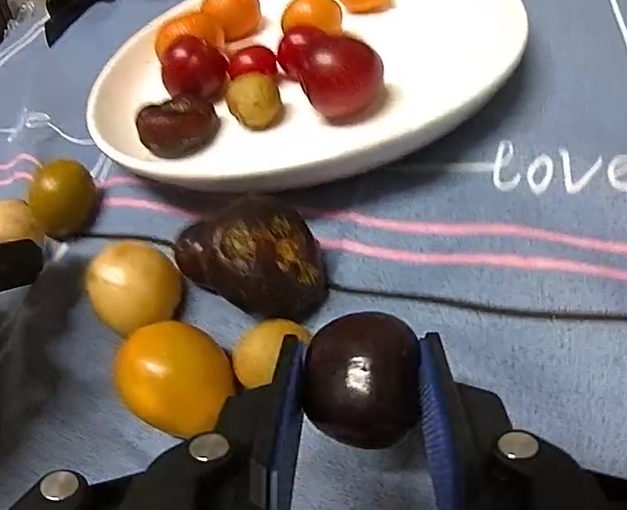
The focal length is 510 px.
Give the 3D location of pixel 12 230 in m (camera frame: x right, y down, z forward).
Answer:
(-0.132, -0.008, 0.195)

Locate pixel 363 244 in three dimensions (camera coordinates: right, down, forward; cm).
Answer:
(2.0, -0.4, 20.0)

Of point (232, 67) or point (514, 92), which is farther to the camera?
point (232, 67)

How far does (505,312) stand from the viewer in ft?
0.541

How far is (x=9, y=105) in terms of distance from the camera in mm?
394

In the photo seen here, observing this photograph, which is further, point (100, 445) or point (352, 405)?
point (100, 445)

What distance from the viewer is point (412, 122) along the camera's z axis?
0.186 metres

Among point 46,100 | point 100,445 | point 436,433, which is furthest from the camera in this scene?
point 46,100

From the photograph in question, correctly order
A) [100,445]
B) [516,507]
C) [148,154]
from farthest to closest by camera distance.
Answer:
[148,154] → [100,445] → [516,507]

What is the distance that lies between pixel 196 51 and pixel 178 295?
5.65 inches

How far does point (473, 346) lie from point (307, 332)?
2.16 inches

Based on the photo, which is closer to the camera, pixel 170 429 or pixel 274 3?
pixel 170 429

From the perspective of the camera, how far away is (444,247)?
189mm

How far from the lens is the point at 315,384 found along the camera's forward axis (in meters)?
0.112

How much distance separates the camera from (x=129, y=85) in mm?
303

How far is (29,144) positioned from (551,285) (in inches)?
12.89

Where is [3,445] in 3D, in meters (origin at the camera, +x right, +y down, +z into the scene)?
(-0.133, 0.082, 0.177)

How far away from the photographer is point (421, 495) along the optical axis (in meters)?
0.135

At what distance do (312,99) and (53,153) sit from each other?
0.189 meters

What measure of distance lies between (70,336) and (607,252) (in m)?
0.223

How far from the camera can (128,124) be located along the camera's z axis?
278 millimetres

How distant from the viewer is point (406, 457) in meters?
0.145

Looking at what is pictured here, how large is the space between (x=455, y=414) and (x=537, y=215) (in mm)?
125
